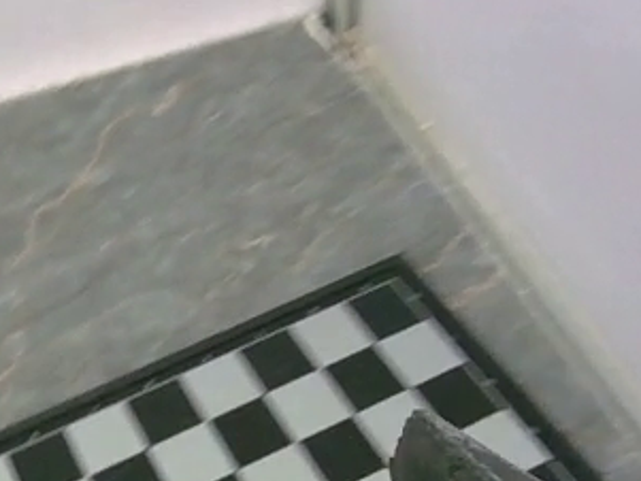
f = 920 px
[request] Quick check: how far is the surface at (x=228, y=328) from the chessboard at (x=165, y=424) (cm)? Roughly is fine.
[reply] 7 cm.
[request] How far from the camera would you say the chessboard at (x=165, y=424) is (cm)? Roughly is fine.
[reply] 49 cm.
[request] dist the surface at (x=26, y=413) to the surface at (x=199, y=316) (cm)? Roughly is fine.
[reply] 12 cm.
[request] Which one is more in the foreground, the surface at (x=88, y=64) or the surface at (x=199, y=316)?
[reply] The surface at (x=199, y=316).
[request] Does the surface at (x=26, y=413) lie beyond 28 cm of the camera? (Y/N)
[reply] Y.
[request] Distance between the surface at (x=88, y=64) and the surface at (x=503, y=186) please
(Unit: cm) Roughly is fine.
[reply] 35 cm.
